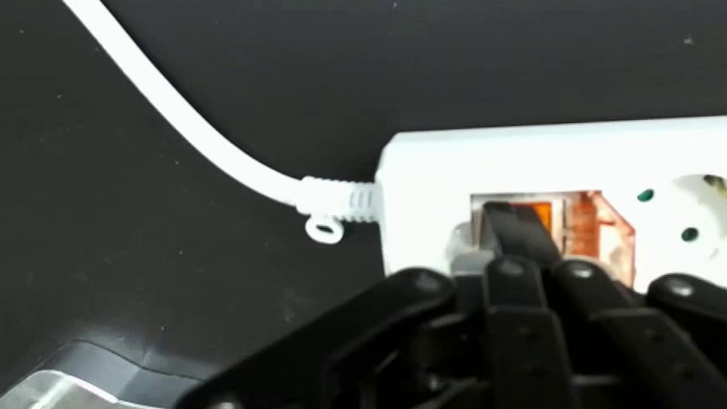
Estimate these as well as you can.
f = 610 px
**Estimate the true distance between the spot at <370, 13> and the spot at <696, 159>. (in cm) Number only.**
10.6

**i need the depth for the spot at <503, 311>
(in cm) Number only.**
10.5

**How far is the spot at <718, 131> from me, looking through this camera? (in cm) Number only.**
16.2

**How far away from the viewer does the spot at <405, 57> sit? (in cm) Number only.**
19.2

**The spot at <503, 311> to the spot at <718, 131>, how far? (in cm) Number only.**
10.2

